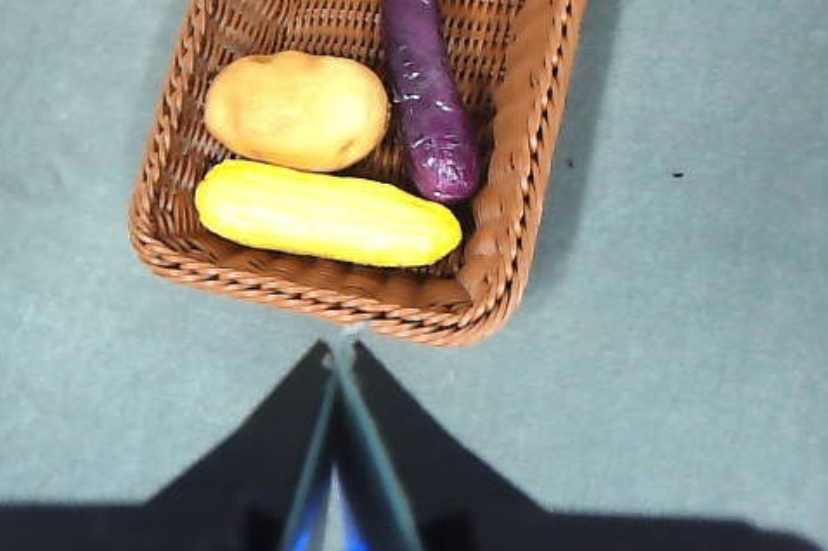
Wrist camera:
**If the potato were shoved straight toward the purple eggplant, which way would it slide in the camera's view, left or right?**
right

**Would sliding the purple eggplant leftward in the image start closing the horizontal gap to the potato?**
yes

